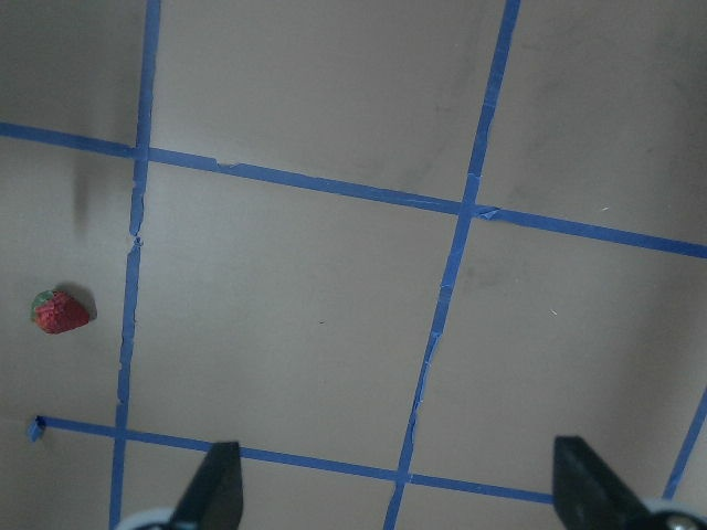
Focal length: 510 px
Prompt: Tell me whether the spot at pixel (542, 475) is closer to the camera than the spot at pixel (54, 29). Write 1 for yes and 0 for no.
Response: 0

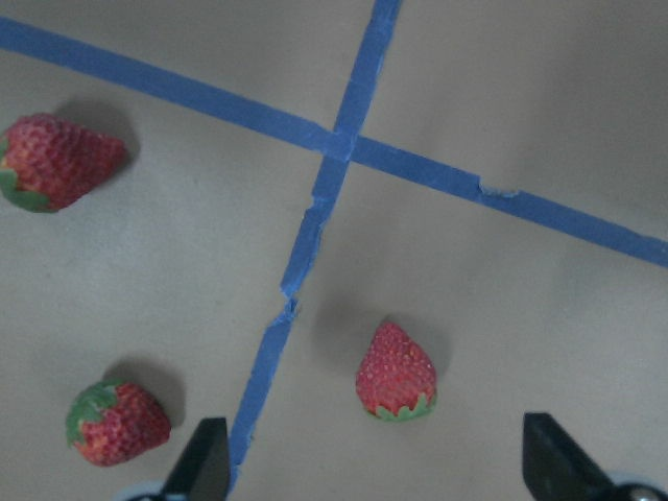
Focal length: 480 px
Prompt: Tell me whether the spot at pixel (231, 432) is closer to the camera than the spot at pixel (257, 149). Write 1 for yes and 0 for no.
Response: 0

